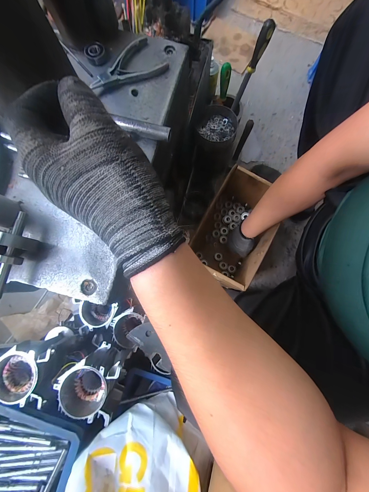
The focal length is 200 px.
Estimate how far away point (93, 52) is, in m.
0.33
